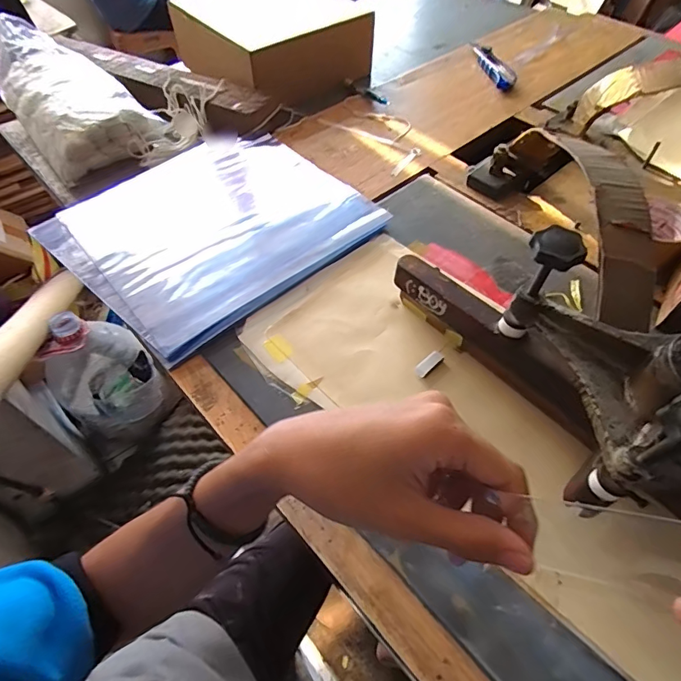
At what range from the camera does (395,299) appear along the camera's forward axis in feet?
1.568

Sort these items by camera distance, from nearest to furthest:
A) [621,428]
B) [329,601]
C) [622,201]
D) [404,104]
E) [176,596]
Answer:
[621,428]
[176,596]
[622,201]
[404,104]
[329,601]

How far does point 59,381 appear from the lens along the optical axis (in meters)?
1.183

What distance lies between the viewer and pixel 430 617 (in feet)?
1.034

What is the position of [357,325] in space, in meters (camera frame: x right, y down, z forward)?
(0.017, -0.015, 0.459)

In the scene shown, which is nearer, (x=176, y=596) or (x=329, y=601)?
(x=176, y=596)

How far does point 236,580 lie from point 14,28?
0.985 meters

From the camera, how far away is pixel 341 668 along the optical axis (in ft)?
3.284

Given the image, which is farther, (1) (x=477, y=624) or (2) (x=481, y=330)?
(2) (x=481, y=330)

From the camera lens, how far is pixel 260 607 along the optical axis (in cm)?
55.1

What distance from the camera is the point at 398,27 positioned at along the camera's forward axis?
3.737 feet

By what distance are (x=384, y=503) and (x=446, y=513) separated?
1.10 inches

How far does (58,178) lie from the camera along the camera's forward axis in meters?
0.646

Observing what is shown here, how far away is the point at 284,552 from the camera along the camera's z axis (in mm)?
586

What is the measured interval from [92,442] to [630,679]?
1382 mm

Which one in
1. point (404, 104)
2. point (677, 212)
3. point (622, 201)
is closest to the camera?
point (622, 201)

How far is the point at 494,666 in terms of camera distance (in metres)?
0.299

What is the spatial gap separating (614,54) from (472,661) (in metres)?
1.061

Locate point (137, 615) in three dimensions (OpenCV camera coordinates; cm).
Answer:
(-14.8, 20.1, 32.3)

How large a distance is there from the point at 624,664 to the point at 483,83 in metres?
0.857

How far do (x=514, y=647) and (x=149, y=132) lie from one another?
737mm

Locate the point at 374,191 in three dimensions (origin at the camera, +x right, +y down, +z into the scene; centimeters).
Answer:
(4.7, -20.4, 60.8)

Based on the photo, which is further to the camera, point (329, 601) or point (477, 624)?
point (329, 601)
